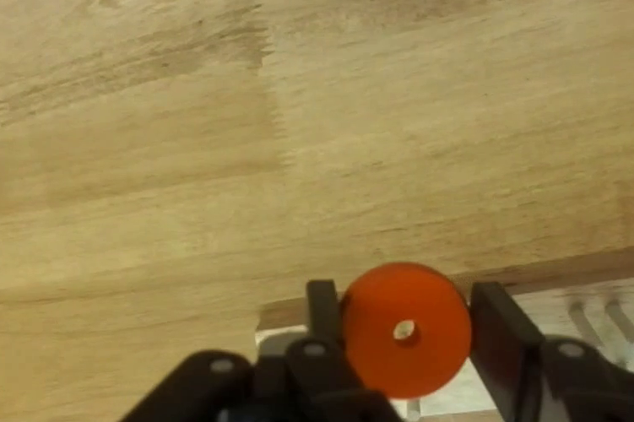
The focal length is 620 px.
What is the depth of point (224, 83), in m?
0.27
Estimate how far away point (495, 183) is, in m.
0.26
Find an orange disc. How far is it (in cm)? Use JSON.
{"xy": [395, 291], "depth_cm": 16.4}
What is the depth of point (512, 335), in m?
0.14
